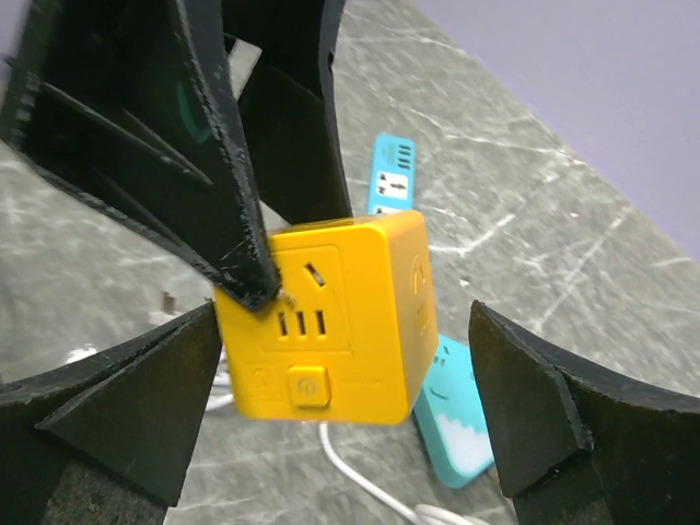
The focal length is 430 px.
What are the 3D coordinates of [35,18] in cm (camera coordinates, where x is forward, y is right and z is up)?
(10.0, -7.5, 5.6)

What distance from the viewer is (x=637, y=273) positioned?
51.4cm

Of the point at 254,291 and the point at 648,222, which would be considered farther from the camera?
the point at 648,222

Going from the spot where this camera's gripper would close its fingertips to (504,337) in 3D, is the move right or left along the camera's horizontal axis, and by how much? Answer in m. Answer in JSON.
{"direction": "right", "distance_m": 0.043}

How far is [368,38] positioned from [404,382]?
26.29 inches

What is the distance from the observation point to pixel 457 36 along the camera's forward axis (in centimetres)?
69.7

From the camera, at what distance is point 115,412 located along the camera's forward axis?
0.286 feet

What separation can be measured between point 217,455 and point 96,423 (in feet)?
0.994

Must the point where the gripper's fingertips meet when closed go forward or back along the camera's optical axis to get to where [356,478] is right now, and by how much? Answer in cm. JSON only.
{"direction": "forward", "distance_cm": 20.3}

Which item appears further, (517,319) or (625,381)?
(517,319)

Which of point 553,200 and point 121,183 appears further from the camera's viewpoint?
point 553,200

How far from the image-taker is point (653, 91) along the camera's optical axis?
501mm

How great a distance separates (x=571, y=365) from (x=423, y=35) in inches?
28.49

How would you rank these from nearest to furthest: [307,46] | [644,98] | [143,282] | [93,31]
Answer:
1. [93,31]
2. [307,46]
3. [143,282]
4. [644,98]

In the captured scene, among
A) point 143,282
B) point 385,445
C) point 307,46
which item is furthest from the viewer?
point 143,282

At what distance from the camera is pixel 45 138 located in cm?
11.7

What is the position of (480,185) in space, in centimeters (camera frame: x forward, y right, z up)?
(54.7, 15.6, 9.5)

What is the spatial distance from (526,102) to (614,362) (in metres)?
0.397

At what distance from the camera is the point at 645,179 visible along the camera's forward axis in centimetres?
54.8

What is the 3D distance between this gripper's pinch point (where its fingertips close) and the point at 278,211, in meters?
0.062

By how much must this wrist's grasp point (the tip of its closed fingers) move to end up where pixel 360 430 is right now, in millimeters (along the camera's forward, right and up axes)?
(227, 7, -131)

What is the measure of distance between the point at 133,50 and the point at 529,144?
58.4cm

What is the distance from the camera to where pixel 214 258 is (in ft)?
0.403

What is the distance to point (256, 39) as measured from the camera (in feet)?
0.554

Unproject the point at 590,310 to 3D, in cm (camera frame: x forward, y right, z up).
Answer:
(47.7, 25.8, -5.6)

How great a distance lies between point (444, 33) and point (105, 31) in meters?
0.710

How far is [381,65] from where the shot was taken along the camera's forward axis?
640 millimetres
